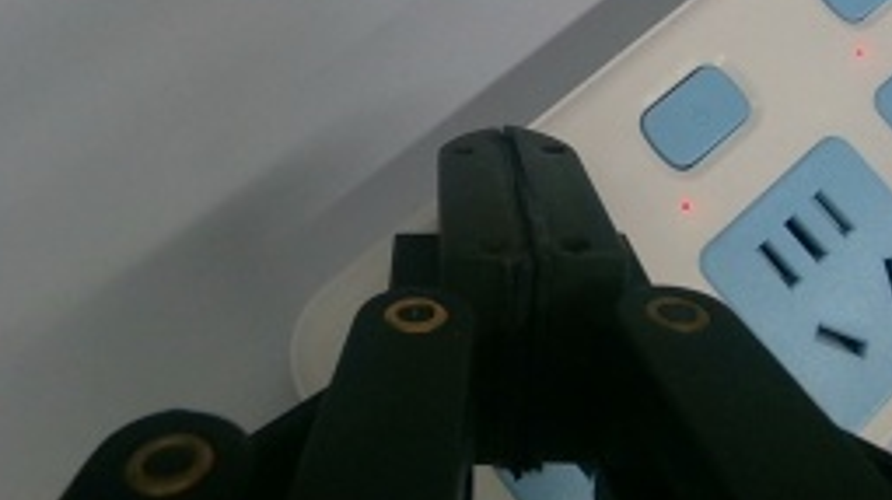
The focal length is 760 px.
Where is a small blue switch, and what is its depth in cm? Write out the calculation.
Pixel: (701, 113)
Opposite edges: (671, 92), (720, 141)
Size in the image = sqrt((720 - 671)**2 + (141 - 92)**2) = 69 px
Physical size ~ 1.1 cm
Distance = focal length * physical size / size in the image = 760 * 1.1 / 69 = 12.1 cm
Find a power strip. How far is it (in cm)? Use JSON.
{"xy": [876, 124], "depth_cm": 12.5}
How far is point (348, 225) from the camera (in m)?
0.143
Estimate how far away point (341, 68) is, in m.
0.150
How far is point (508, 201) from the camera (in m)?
0.088
